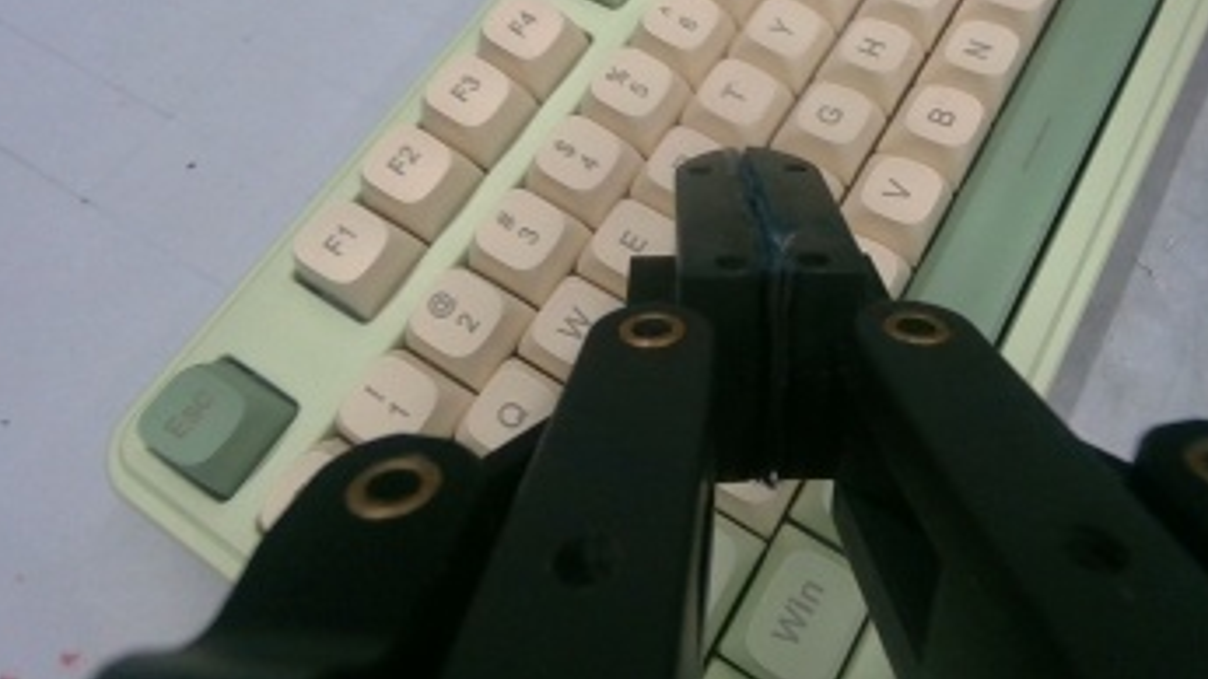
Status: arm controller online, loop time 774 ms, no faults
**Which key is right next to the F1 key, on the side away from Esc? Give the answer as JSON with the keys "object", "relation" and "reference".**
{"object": "F2 key", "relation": "next to", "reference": "F1 key"}

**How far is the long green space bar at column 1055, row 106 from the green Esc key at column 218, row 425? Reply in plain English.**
Straight-line distance, the long green space bar at column 1055, row 106 to the green Esc key at column 218, row 425: 16.2 cm.

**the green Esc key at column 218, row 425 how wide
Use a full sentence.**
For the green Esc key at column 218, row 425, the width is 1.9 cm.

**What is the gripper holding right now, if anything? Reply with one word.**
Nothing

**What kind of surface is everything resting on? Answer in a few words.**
A pale, bluish-grey flat surface

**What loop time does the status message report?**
The reported loop time is 774 ms.

